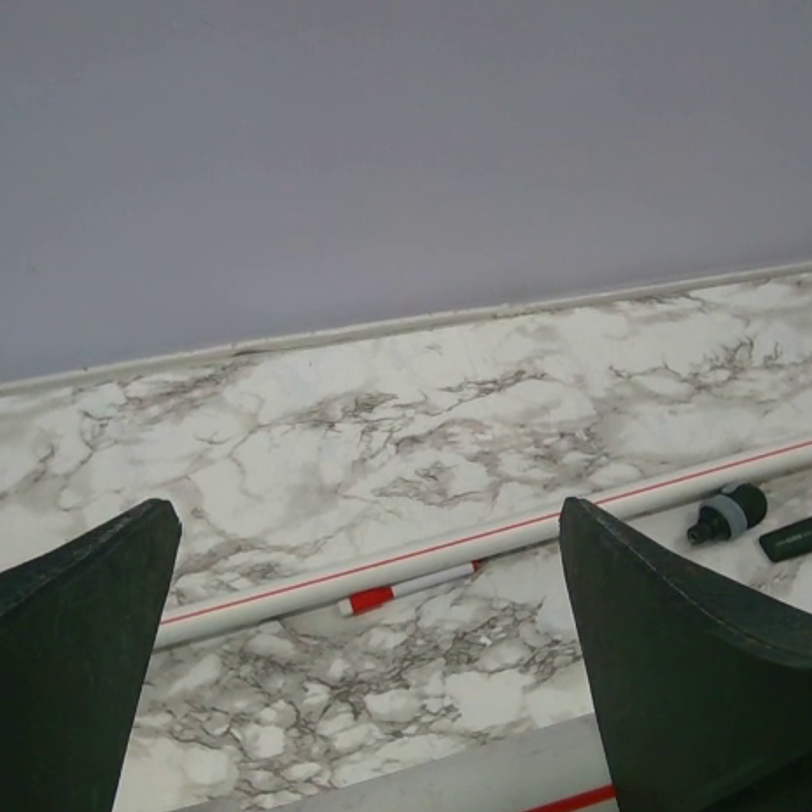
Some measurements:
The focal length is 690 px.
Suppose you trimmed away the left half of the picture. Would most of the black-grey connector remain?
yes
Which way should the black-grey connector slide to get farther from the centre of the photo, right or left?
right
